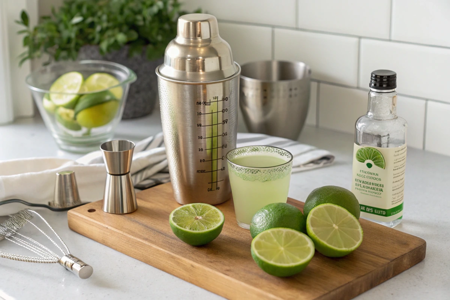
Comparing the gray planter pot and the striped kitchen towel located at (x=159, y=170), the more distant object is the gray planter pot.
Taking depth into account, the clear glass bowl located at (x=81, y=132) and the surface at (x=84, y=110) are 4 cm apart.
In the comparison between the clear glass bowl and the glass bottle located at (x=381, y=153), the closer to the camera is the glass bottle.
The surface at (x=84, y=110) sits 120 cm from the camera.
The Euclidean distance from the striped kitchen towel located at (x=159, y=170) to the glass bottle located at (x=381, y=153) measures 32 cm.
Judging by eye, the surface at (x=209, y=147) is 98 cm from the camera.
As for the surface at (x=350, y=37) and the surface at (x=208, y=228), the farther away is the surface at (x=350, y=37).
